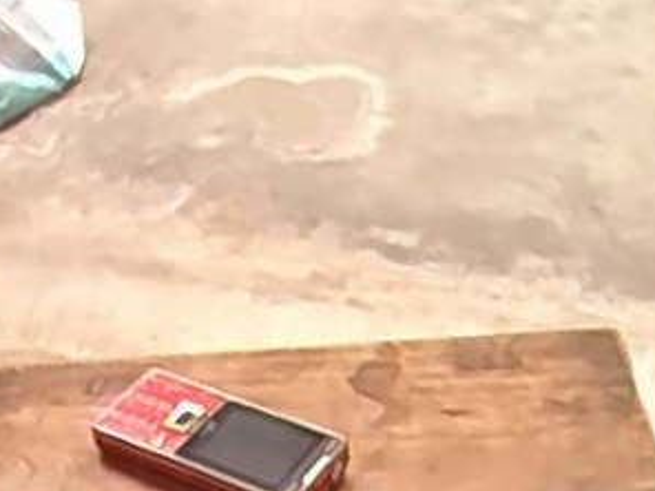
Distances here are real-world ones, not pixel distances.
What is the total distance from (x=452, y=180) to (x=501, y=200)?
6.6cm

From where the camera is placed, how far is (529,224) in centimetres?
147.9

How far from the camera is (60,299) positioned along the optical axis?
57.23 inches

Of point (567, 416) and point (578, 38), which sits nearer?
point (567, 416)

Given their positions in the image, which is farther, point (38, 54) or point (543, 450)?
point (38, 54)

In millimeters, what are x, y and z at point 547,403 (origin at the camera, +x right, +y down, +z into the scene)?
(117, 84, 682)

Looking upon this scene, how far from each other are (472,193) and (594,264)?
174 millimetres

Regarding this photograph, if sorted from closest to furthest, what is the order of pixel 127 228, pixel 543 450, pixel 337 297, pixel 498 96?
pixel 543 450 < pixel 337 297 < pixel 127 228 < pixel 498 96

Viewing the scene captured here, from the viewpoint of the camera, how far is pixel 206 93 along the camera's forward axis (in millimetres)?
1740

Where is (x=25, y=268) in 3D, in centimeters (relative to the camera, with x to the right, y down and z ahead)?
(-36.0, 2.8, 150.9)

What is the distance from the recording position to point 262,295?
4.467 ft

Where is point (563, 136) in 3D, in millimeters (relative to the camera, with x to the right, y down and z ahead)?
(295, -138, 1600)

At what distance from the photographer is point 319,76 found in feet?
5.892

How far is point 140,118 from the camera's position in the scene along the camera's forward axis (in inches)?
69.56

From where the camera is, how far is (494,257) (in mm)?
1405

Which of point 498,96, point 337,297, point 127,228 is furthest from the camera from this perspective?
point 498,96

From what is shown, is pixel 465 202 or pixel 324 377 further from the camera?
pixel 465 202

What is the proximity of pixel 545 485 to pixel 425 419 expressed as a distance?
0.254 ft

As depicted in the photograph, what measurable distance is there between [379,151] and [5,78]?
0.516m

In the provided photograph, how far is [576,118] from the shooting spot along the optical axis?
160.3 centimetres

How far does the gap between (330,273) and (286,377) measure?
69.9 centimetres

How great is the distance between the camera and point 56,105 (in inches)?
67.58

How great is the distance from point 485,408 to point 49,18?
1.263 meters
